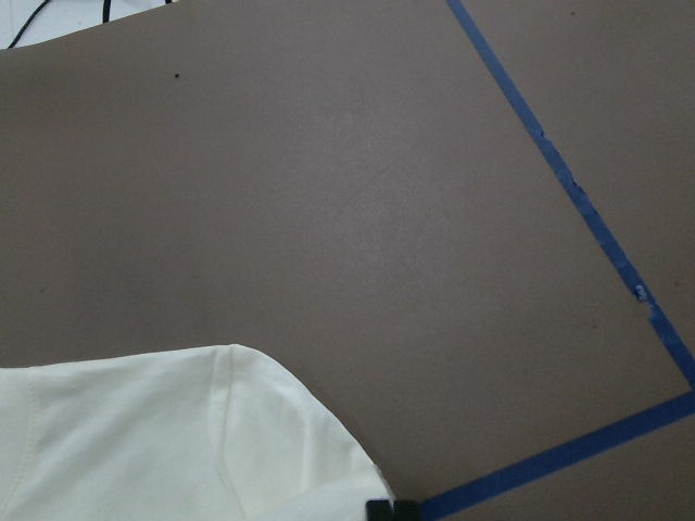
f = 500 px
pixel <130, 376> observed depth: 27.6 cm
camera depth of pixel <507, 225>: 30.1 cm
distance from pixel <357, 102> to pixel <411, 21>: 8.6 cm
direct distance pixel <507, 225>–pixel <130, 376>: 23.3 cm
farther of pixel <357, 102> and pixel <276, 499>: pixel <357, 102>
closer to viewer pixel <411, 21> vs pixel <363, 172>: pixel <363, 172>
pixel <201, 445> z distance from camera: 25.9 cm
